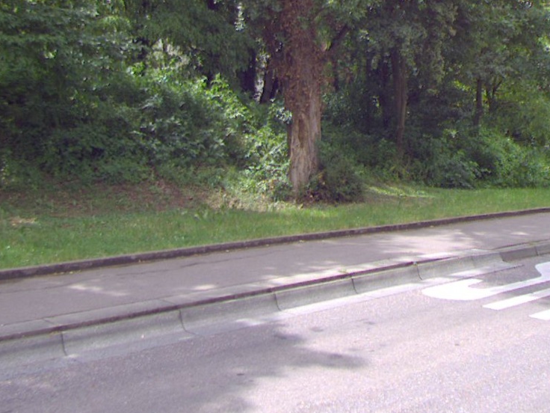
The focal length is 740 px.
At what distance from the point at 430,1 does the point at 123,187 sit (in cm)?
676

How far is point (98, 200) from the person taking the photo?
1207cm

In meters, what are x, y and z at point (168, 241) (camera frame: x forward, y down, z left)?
(8.42, 0.37, 1.20)

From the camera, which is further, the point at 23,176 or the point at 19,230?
the point at 23,176

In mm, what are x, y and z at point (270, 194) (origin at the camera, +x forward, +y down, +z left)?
(13582, -208, 79)

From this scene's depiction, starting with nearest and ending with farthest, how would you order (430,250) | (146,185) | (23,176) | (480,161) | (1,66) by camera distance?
(430,250) → (23,176) → (146,185) → (1,66) → (480,161)

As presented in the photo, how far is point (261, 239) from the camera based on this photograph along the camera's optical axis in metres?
8.97

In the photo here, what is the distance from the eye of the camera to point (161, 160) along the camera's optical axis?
14224 mm

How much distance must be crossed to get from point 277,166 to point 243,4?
3.10 m

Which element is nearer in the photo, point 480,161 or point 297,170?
point 297,170

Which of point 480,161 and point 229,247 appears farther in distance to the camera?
point 480,161

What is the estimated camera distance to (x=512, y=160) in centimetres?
2172

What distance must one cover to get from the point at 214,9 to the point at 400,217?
1436 cm

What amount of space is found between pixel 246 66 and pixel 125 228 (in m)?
17.6

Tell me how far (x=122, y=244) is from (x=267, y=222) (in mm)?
2397

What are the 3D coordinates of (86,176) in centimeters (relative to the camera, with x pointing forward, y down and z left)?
(1289, -51, 330)

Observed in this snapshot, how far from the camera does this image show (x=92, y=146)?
1371 cm

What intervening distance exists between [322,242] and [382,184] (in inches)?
336

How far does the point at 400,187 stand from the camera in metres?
17.2

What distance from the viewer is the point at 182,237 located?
29.0 feet

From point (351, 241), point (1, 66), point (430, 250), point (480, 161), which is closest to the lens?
point (430, 250)

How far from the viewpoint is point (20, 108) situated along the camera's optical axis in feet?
47.7

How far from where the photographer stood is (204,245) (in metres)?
8.42
